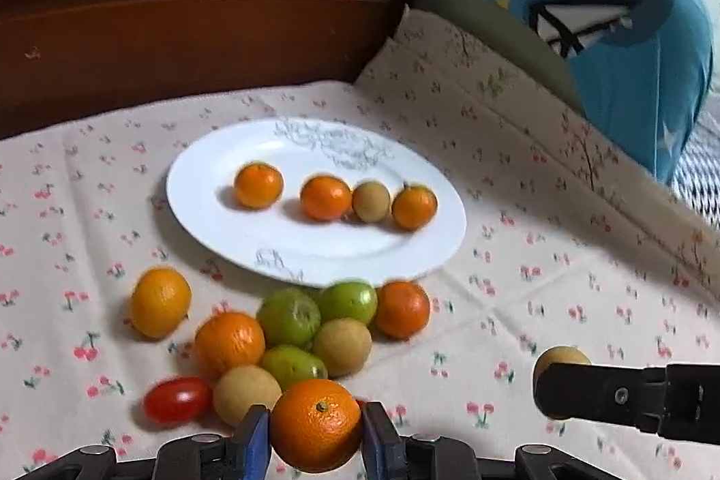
- What width must the gripper clear to close on the small orange at (260, 184) (millimetres)? Digits only.
= 32
- When you look at this photo, can you tell me which of the two, the small orange at (260, 184) or the orange fruit at (317, 414), is positioned farther away from the camera that took it?
= small orange
- how far away is the white plate from the camera in this shot
Give it in millimetres. Digits only.
= 302
